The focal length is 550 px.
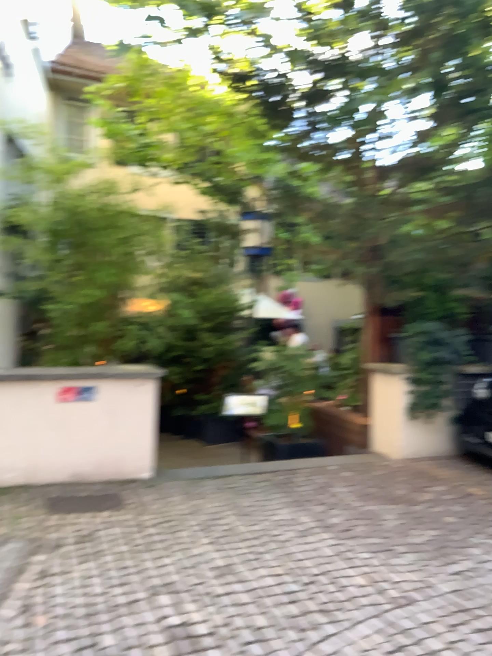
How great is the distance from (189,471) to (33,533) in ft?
5.32

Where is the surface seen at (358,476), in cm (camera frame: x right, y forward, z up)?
(101, 490, -138)

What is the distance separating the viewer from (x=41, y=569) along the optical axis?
2.92 meters

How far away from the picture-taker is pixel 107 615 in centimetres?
254

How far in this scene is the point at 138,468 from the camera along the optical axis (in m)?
4.59

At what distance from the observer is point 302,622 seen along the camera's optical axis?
2.62 m

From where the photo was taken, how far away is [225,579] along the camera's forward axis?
296cm

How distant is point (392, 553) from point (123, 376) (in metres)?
2.44

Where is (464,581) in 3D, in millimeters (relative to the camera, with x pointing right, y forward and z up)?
(1239, 3127, -1477)

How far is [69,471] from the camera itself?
4410 mm

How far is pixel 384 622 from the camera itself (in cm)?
266

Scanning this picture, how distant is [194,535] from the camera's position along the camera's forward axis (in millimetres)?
3494

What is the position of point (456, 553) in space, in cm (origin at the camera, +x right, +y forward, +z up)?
(134, 350, -147)

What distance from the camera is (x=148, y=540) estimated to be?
133 inches

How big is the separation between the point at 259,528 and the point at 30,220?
3114 mm
